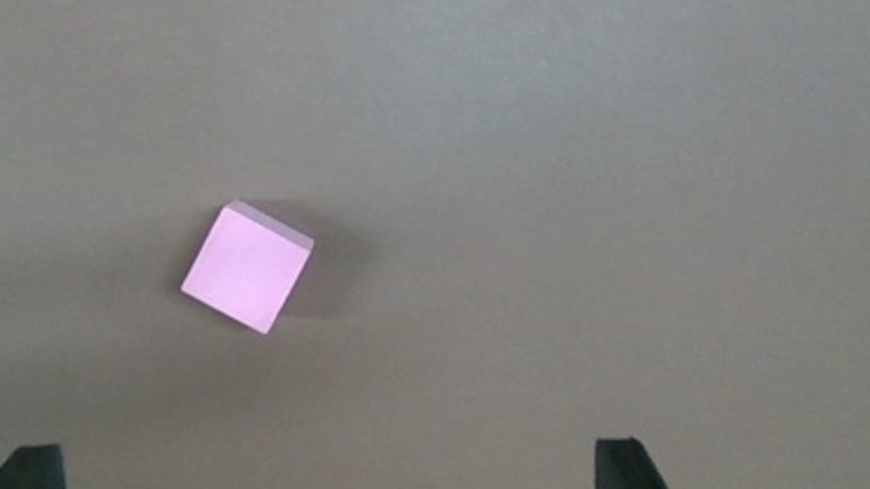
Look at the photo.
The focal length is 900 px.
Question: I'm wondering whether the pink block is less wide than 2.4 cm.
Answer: no

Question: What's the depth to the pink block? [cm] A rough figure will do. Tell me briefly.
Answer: Estimated at 57 cm.

